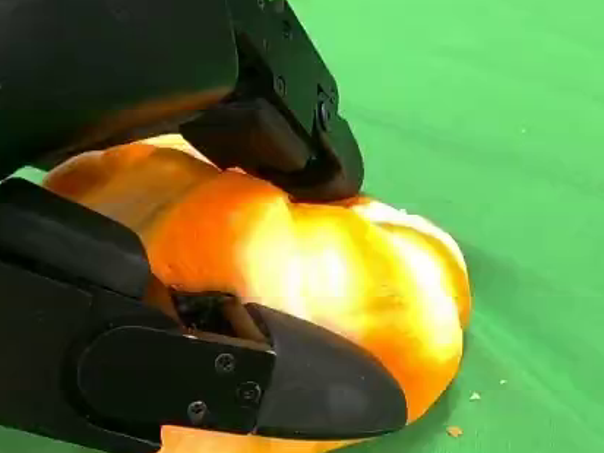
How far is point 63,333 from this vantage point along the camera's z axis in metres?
0.080

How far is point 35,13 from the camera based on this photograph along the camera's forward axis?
64mm

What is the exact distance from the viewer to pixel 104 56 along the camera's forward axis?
7.1 cm

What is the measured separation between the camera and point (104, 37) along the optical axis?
71mm

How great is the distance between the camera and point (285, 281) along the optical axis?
12.7 cm

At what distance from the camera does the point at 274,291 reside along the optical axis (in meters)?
0.125

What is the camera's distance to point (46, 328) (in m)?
0.079

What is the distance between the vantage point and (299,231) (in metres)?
0.132

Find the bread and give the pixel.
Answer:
(359, 265)
